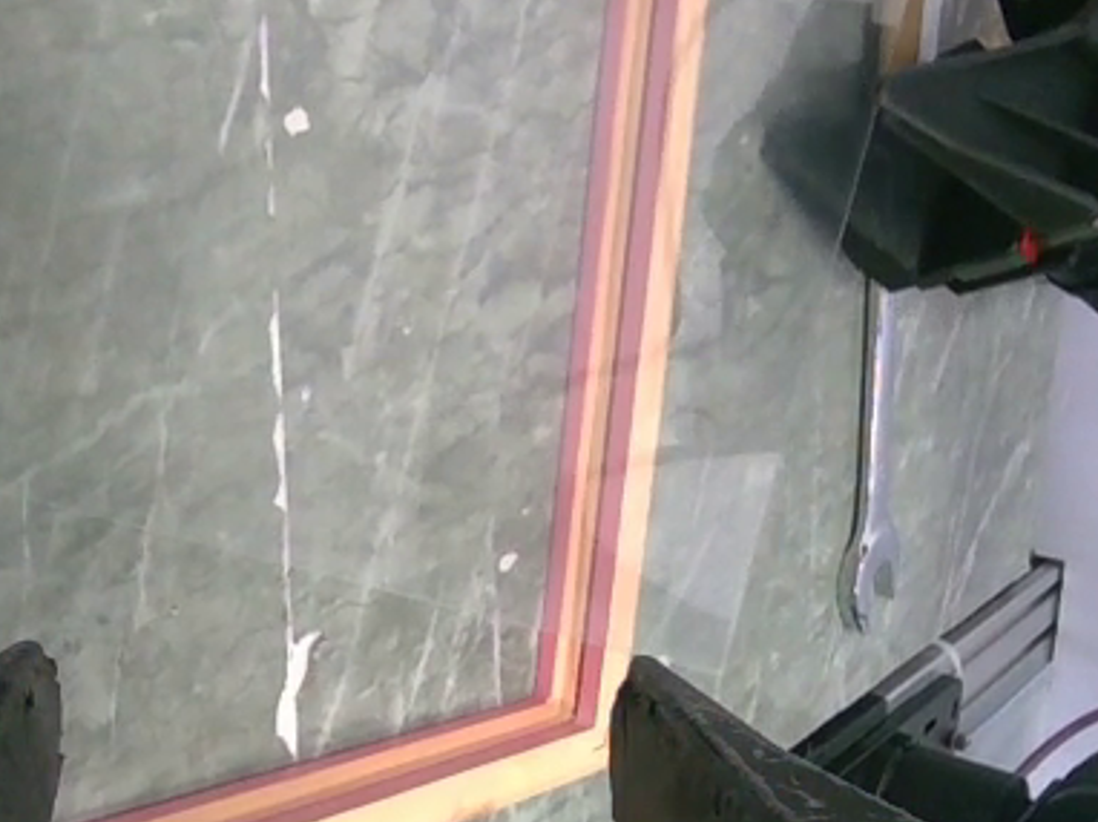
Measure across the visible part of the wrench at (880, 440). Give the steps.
Actual size ~ 14.2 cm
Edges: (864, 631), (892, 316)
Size in pixels = sqrt((892 - 864)**2 + (631 - 316)**2) = 316 px
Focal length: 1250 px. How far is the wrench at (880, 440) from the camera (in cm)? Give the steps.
Depth = focal length * actual size / size in pixels = 1250 * 14.2 / 316 = 56.2 cm
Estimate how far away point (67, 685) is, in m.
0.26
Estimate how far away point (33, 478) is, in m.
0.24
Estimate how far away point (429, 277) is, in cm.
31.6
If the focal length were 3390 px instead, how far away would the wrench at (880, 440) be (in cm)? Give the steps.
Depth = focal length * actual size / size in pixels = 3390 * 14.2 / 316 = 152.3 cm
